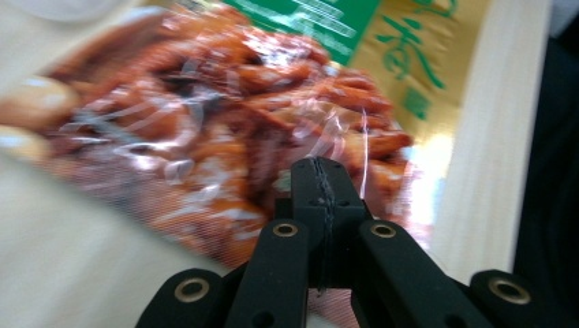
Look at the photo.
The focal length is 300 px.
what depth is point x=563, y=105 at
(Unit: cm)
The camera is 24.6 cm from point x=563, y=105.

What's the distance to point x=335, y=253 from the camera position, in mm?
Close to 78 mm.

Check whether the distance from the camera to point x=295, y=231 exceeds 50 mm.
Yes.

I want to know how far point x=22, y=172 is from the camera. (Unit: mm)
107 mm from the camera.

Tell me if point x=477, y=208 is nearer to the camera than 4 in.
No.

